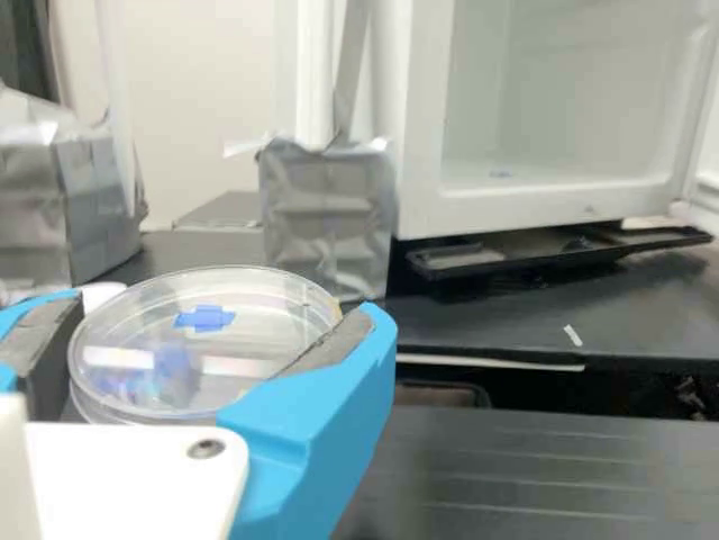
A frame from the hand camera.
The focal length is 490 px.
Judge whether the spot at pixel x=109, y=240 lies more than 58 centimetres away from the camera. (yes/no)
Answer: no
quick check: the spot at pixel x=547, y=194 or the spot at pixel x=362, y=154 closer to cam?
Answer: the spot at pixel x=362, y=154
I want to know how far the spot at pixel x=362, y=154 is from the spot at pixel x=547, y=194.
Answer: 19 centimetres
